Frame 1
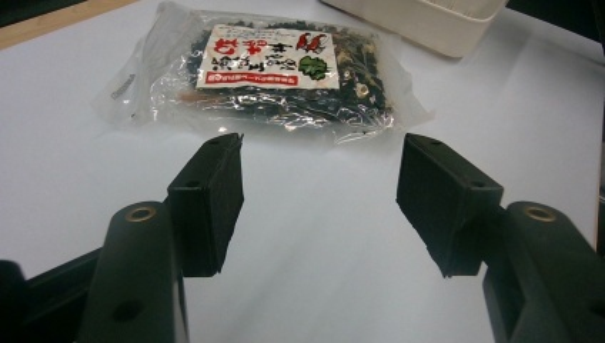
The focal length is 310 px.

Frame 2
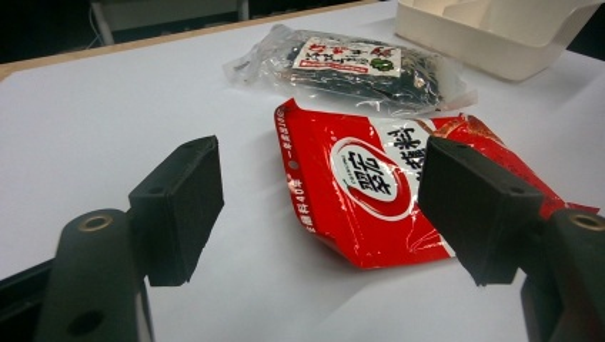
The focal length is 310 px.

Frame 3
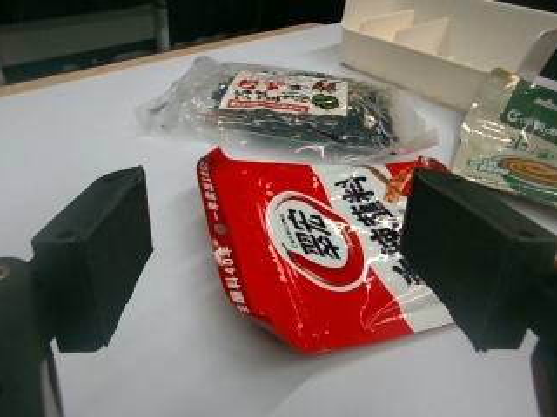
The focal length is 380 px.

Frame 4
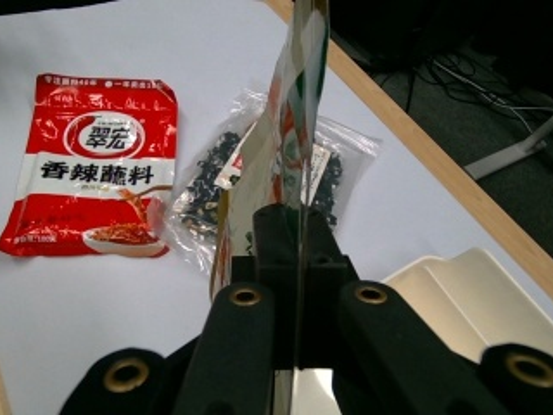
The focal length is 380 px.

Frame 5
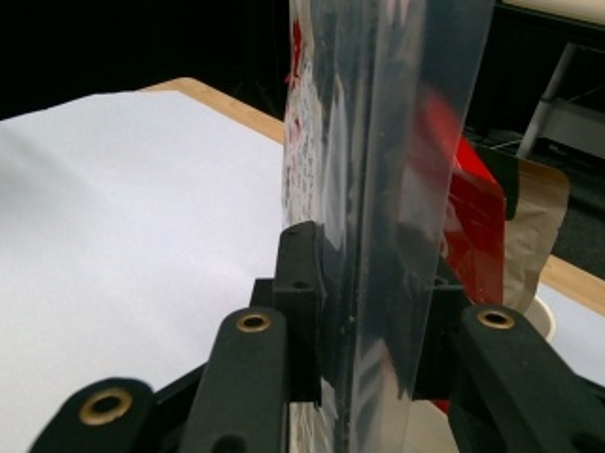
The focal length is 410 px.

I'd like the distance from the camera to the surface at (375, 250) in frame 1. 20.6 centimeters
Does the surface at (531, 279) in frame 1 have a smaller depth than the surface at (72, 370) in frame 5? yes
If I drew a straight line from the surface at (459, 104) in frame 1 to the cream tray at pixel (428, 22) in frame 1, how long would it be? 10.4 centimeters
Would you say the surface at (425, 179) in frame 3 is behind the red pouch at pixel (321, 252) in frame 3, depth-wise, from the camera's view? no
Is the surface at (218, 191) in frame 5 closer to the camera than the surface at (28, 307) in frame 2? no
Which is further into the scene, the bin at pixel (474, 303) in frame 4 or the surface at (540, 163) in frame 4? the surface at (540, 163) in frame 4
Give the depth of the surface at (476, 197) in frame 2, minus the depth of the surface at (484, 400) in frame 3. -10.3 centimeters
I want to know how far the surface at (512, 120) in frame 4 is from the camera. 180.6 centimeters
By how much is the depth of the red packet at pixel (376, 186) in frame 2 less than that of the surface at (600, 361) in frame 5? 9.5 centimeters
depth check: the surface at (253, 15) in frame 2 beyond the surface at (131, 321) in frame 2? yes
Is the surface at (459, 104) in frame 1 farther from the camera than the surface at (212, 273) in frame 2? yes
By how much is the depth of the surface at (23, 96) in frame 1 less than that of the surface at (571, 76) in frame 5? 128.0 centimeters
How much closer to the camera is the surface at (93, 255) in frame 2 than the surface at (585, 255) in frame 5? 135.0 centimeters
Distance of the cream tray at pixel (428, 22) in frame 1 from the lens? 34.3 centimeters
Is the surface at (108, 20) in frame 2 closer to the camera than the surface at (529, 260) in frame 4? no
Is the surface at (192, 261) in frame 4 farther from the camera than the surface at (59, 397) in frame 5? yes
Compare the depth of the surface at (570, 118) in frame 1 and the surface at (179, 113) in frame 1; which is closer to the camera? the surface at (179, 113) in frame 1
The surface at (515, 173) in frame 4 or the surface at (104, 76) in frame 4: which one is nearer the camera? the surface at (104, 76) in frame 4
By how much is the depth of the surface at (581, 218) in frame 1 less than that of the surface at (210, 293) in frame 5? 12.2 centimeters
